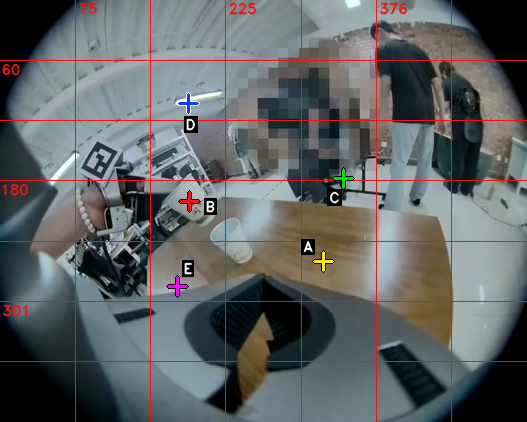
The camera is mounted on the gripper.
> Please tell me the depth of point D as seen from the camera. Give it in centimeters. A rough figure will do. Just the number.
247
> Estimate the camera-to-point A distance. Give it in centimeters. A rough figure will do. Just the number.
23
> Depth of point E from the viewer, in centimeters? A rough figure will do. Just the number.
30
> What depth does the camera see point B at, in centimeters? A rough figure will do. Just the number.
20
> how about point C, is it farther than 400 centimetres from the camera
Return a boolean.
False
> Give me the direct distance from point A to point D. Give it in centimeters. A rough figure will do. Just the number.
431
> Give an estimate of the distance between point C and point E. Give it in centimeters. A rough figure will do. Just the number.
237
